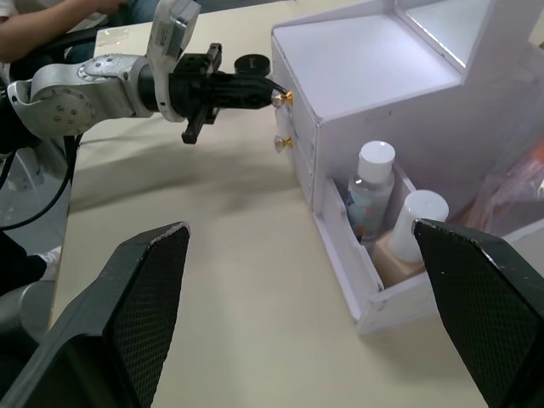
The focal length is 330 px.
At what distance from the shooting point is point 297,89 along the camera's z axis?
0.949 feet

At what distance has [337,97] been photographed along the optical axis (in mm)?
269

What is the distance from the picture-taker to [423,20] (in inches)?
13.06

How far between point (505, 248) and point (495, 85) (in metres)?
0.25

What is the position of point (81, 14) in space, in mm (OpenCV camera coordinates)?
(-546, -535, 929)

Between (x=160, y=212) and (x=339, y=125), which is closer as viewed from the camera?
(x=339, y=125)

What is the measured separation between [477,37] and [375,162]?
0.11 m

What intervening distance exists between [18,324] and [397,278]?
1.362 feet

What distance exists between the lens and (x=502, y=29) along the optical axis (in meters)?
0.23

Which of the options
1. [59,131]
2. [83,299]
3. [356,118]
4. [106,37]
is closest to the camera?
[83,299]

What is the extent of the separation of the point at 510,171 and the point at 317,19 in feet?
0.79

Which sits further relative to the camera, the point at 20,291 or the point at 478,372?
the point at 20,291

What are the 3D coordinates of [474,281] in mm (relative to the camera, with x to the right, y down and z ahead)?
(45, 18, 75)

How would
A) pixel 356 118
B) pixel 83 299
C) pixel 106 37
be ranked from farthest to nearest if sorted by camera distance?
pixel 106 37 → pixel 356 118 → pixel 83 299

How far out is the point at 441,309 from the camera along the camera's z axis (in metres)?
0.09

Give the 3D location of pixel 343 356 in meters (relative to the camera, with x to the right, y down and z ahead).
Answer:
(0.056, 0.122, 0.263)

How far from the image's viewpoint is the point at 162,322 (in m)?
0.08

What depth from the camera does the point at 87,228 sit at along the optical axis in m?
0.35

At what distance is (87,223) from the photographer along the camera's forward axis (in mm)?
358

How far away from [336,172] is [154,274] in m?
0.24

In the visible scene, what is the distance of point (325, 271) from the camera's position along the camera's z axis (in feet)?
1.02

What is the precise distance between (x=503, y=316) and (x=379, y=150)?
0.635ft

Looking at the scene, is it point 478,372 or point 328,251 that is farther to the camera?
point 328,251
